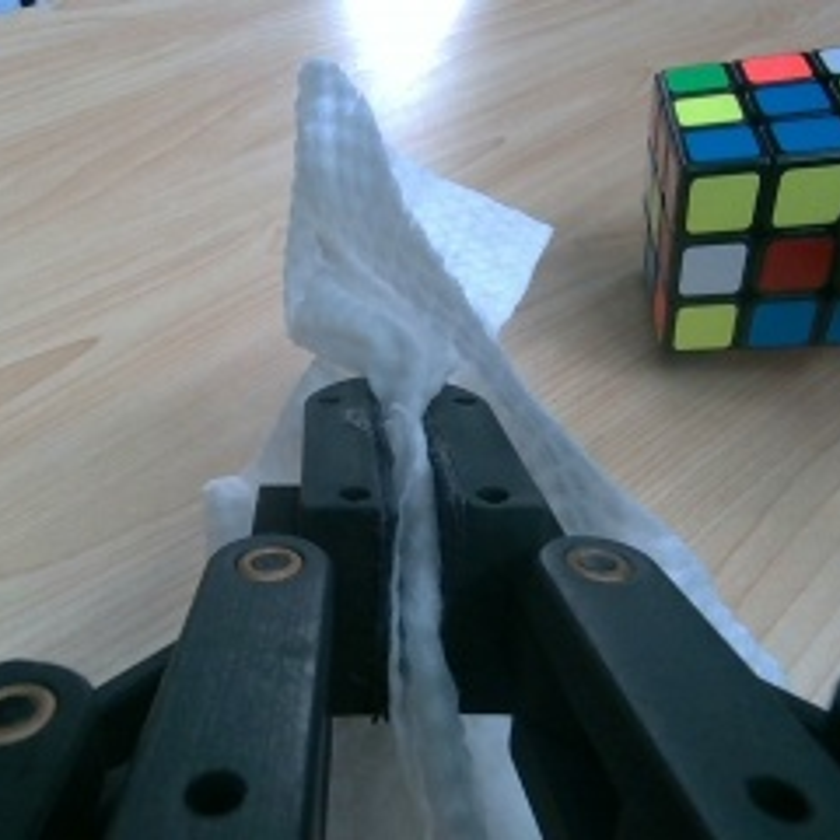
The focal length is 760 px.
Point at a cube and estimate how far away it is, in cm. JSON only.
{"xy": [785, 194], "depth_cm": 17.3}
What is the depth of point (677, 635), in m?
0.061
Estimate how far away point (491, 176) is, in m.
0.276
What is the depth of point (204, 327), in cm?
22.3
